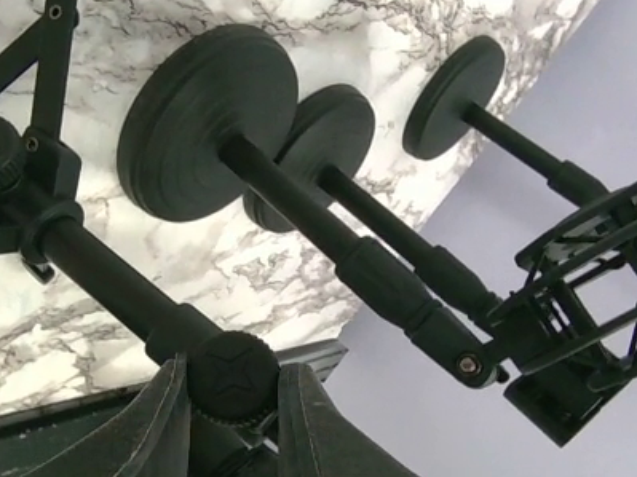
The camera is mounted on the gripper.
How far in front of the end effector tip, along its axis, is the round-based stand at (227,85) (mm)? A rough figure will do. Digits only. 184
Before grasping the round-based stand at (227,85), should you move the gripper right? Yes or no? No.
